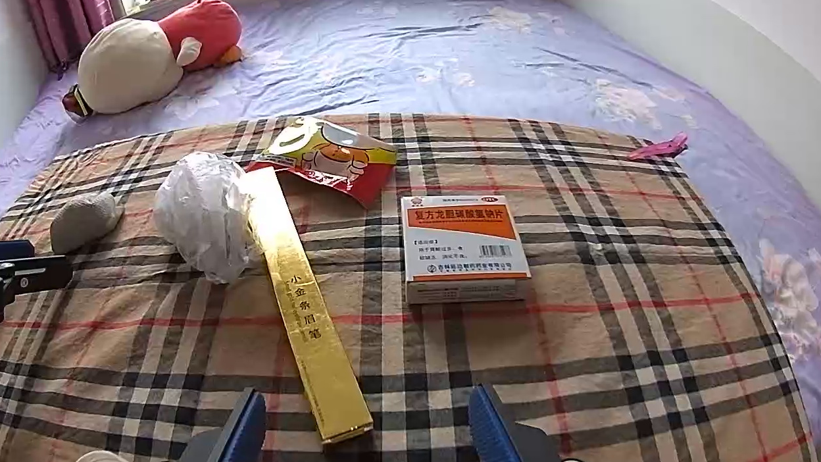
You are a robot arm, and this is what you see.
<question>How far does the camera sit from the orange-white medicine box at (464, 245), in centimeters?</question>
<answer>About 16.0 centimeters from the camera.</answer>
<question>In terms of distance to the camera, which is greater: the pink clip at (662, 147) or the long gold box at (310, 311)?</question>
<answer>The pink clip is farther.</answer>
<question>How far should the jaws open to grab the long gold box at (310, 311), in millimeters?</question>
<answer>17 millimeters or so.</answer>
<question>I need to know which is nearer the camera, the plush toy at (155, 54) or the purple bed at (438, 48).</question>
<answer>The plush toy, I think.</answer>
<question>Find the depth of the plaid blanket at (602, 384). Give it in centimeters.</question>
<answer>Roughly 13.3 centimeters.</answer>
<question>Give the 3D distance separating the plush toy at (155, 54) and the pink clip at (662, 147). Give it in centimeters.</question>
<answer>It's about 105.7 centimeters.</answer>
